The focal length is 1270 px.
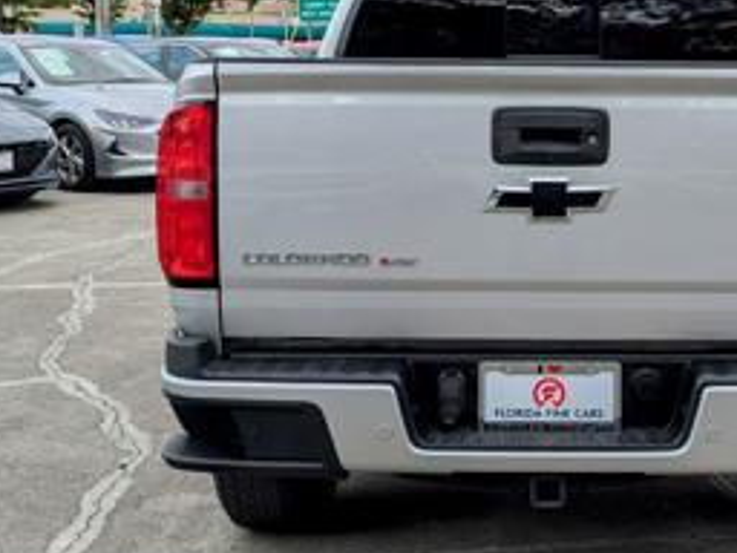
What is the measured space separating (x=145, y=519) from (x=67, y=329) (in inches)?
119

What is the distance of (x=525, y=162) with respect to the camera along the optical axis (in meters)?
2.97

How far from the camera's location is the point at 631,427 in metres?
3.10

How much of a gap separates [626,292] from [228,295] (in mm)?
949

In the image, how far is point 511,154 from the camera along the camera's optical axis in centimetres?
297

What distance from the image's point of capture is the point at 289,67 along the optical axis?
3020 mm

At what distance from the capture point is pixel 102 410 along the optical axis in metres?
5.59

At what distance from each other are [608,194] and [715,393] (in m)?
0.53

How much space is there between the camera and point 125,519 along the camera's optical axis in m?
4.31

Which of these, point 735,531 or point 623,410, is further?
point 735,531

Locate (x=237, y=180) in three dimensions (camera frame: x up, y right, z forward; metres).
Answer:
(0.23, -0.30, 3.06)

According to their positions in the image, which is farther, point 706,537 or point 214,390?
point 706,537

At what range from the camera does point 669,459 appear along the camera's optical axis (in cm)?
296

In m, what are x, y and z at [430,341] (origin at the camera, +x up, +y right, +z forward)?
(-0.16, 0.15, 3.12)

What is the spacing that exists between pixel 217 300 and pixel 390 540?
1.22m

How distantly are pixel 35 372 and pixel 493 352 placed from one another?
365 centimetres

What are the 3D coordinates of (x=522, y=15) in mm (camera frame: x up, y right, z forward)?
(921, 539, 4439)

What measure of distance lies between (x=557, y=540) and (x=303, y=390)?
1295mm

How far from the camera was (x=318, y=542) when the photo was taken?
159 inches

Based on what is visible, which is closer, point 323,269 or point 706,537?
point 323,269

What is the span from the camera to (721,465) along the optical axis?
2946 millimetres
